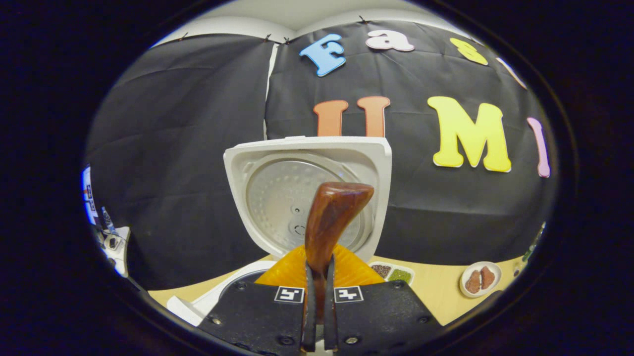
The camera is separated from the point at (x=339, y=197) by 8 cm.
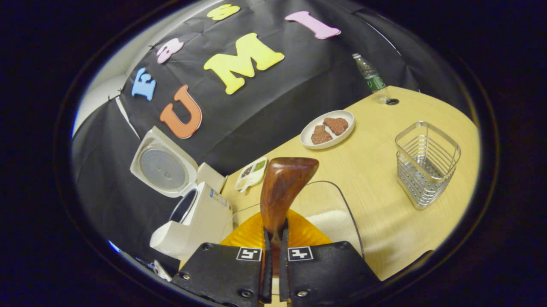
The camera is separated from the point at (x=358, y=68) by 31 cm.
